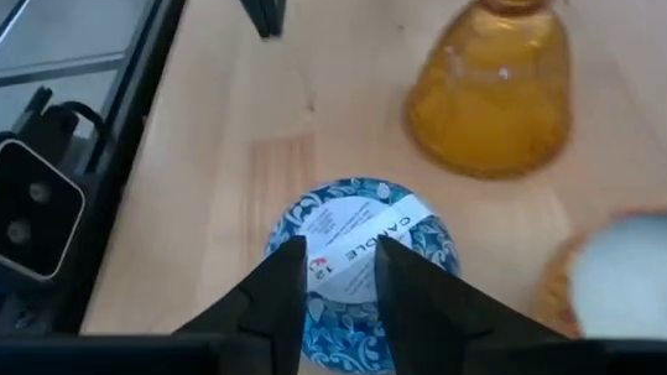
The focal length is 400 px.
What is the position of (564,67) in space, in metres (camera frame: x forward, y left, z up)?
(0.152, -0.084, 0.044)

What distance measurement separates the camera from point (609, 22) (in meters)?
0.207

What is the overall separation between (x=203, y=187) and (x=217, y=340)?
0.157 m

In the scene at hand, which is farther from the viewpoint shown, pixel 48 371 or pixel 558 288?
pixel 558 288

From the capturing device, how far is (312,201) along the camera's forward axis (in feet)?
0.412

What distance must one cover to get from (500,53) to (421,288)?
0.330ft

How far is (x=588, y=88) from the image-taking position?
0.609ft

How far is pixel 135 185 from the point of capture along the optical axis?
18.9cm

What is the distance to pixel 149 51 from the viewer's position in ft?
0.810

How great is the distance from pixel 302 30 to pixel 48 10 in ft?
8.397

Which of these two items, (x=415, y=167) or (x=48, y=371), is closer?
(x=48, y=371)

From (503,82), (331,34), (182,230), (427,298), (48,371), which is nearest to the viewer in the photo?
(48,371)

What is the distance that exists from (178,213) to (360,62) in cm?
12.1

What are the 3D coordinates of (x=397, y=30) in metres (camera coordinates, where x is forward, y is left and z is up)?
(0.227, -0.035, 0.087)

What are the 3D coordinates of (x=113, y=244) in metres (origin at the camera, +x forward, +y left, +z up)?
(0.172, 0.097, -0.025)

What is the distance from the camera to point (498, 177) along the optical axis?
0.165 meters

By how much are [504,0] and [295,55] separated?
125mm

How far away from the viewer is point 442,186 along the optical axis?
0.548ft

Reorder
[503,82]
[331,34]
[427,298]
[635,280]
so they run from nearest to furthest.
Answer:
[427,298] < [635,280] < [503,82] < [331,34]

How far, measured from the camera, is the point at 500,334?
0.201 ft

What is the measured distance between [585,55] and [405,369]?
0.183 metres

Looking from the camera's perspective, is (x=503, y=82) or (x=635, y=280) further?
(x=503, y=82)

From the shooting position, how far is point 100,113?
0.218 m
